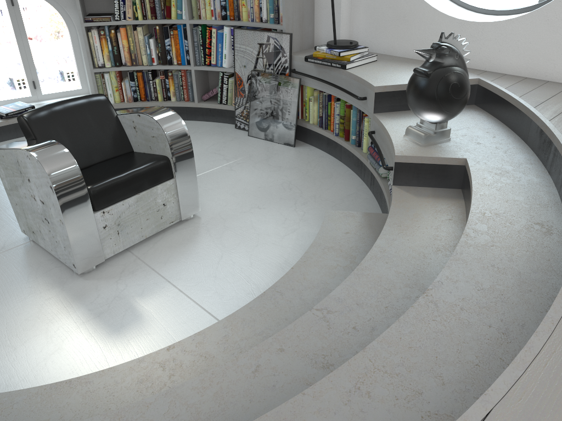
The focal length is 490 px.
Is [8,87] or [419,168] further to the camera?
[8,87]

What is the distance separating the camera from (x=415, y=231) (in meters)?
2.16

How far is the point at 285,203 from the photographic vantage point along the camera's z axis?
3126 millimetres

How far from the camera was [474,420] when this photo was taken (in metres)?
0.93

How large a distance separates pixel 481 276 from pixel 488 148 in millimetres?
1143

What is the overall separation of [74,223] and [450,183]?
189cm

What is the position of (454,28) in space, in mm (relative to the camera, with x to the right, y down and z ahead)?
(1174, -1135, 3289)

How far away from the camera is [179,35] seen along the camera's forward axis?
4.26 m

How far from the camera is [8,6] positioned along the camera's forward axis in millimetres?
4258

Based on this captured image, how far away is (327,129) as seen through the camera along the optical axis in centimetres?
380

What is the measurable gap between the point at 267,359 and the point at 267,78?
282 centimetres

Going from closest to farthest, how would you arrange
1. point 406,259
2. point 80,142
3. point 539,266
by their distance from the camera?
point 539,266, point 406,259, point 80,142

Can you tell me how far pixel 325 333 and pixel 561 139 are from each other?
1.40 meters

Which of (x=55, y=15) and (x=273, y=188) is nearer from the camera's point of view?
(x=273, y=188)

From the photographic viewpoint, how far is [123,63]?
14.4 ft

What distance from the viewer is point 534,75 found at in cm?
303

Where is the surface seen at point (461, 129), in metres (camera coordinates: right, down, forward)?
(1.03, -0.38, 2.77)

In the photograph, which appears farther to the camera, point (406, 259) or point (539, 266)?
point (406, 259)

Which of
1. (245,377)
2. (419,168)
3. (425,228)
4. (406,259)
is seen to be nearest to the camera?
(245,377)

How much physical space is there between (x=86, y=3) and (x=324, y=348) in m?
4.04

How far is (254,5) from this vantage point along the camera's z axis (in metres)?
3.93

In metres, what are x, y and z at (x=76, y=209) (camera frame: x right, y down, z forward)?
(-0.99, 0.07, 2.34)

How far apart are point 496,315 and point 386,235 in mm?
744
